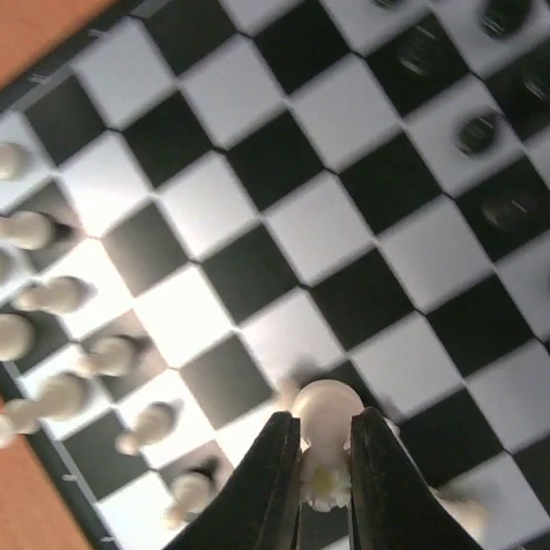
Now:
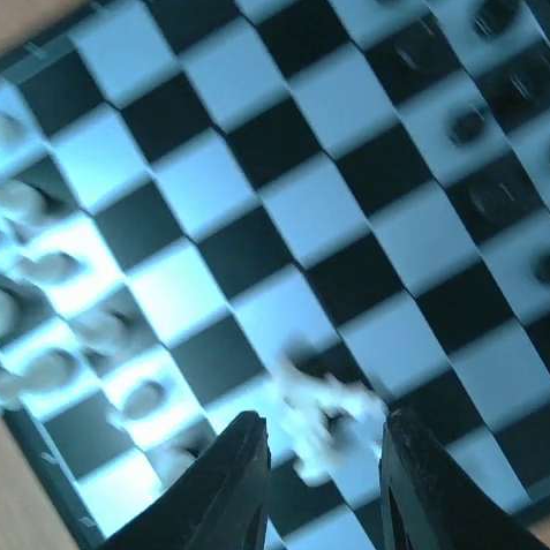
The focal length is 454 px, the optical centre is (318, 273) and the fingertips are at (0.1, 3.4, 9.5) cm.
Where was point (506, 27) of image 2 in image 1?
[519, 23]
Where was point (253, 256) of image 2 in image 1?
[257, 277]
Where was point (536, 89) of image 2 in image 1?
out of view
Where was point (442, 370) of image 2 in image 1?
[456, 391]
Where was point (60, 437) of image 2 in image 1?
[79, 457]
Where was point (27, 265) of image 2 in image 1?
[38, 290]
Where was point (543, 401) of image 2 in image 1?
out of view
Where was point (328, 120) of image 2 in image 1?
[328, 133]
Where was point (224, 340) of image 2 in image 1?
[231, 362]
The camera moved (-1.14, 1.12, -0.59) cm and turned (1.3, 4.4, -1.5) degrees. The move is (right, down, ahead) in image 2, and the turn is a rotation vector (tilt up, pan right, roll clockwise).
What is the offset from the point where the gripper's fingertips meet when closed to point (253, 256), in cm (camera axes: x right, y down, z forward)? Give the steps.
Same point in image 1: (257, 277)
Lens distortion: small
Corrected for the turn = (257, 277) rotated by (-1.3, -4.4, 1.5) degrees = (221, 285)
Disparity in x = 221 − 253 = -32 px
Pixels from centre = 221 − 318 = -97 px
Depth = (focal length × move right − pixels from centre × move ahead) / disparity = (454 × (-1.14) − (-97) × (-0.59)) / (-32) = (-517.56 − 57.23) / (-32) = -574.79 / (-32) = 18.0 cm
Right of the camera = (x − centre x) × depth / focal length = (253 − 318) × 18.0 / 454 = -2.6 cm
Down from the camera = (y − centre y) × depth / focal length = (256 − 273) × 18.0 / 454 = -0.7 cm
From the fingertips = (right, down, depth) − fingertips = (-2.6, -0.7, 18.0) − (0.1, 3.4, 9.5) = (-2.7, -4.1, 8.5) cm
Would closing now pinch that exact spot? no
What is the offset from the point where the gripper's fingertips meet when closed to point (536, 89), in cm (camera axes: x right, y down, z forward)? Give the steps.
Same point in image 1: out of view, so can't triangulate
Estimated depth ≈ 16.8 cm
Right of the camera ≈ 8.2 cm
Down from the camera ≈ -6.9 cm
From the fingertips = (right, down, depth) − fingertips = (8.2, -6.9, 16.8) − (0.1, 3.4, 9.5) = (8.1, -10.3, 7.3) cm
Would closing now pinch that exact spot? no
